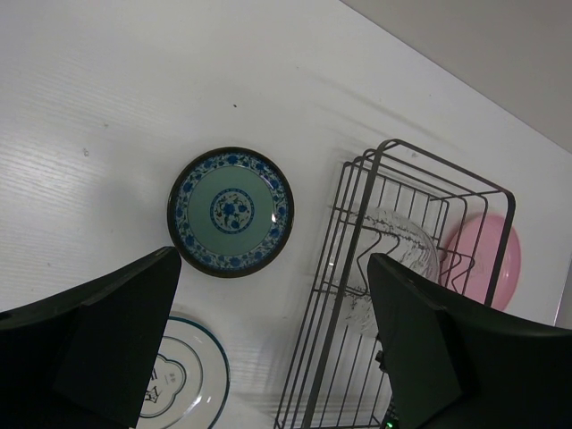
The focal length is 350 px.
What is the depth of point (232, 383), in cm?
44.0
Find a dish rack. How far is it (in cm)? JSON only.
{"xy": [336, 388], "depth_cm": 51.1}
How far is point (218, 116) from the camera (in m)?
0.398
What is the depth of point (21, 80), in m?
0.316
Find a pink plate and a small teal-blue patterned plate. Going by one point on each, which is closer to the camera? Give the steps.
Pink plate: pixel (479, 276), depth ≈ 62.8 cm
Small teal-blue patterned plate: pixel (231, 201), depth ≈ 41.2 cm
Depths: 41.2 < 62.8
Closer: small teal-blue patterned plate
